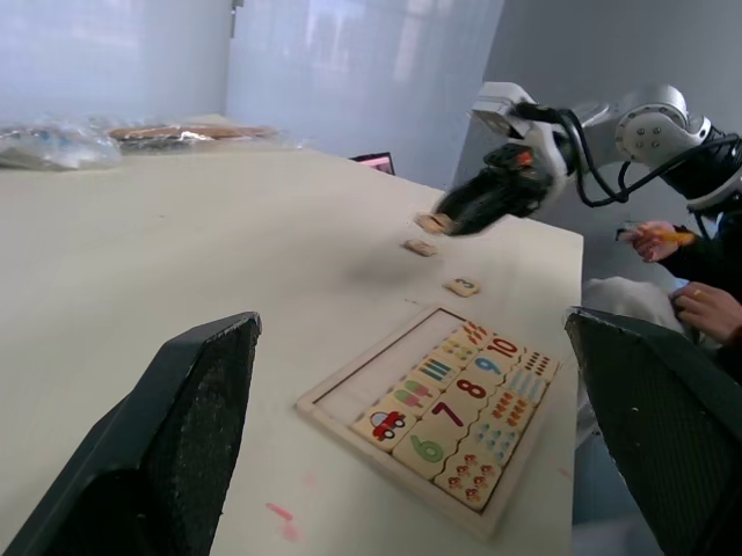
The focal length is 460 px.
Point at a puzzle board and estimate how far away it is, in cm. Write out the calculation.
Position in the image: (442, 404)
Opposite edges: (368, 350), (528, 456)
Size in pixels = sqrt((528 - 368)^2 + (456 - 350)^2) = 192 px
True size ≈ 12.9 cm
Distance = focal length * true size / size in pixels = 460 * 12.9 / 192 = 30.9 cm
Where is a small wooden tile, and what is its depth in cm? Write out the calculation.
Position in the image: (387, 422)
Opposite edges: (370, 409), (400, 439)
Size in pixels = sqrt((400 - 370)^2 + (439 - 409)^2) = 42 px
True size ≈ 2.7 cm
Distance = focal length * true size / size in pixels = 460 * 2.7 / 42 = 29.6 cm
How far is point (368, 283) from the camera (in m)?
0.45
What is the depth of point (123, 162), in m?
0.61
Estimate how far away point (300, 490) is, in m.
0.23
